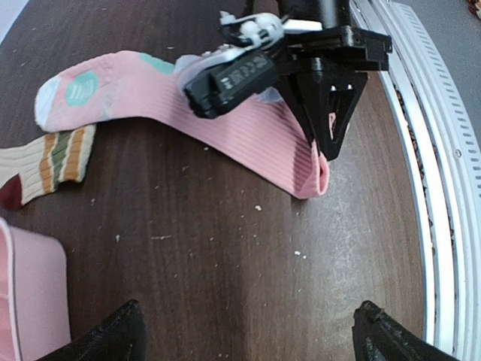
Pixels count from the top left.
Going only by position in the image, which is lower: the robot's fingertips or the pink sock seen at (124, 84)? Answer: the robot's fingertips
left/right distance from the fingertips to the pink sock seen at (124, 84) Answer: left by 0.133 m
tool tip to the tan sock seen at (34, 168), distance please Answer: 0.290 m
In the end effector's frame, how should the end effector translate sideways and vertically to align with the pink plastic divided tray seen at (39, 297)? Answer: left by 0.173 m, then down by 0.057 m
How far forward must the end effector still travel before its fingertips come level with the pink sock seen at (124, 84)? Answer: 0.193 m
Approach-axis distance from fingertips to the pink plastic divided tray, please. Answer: 0.032 m
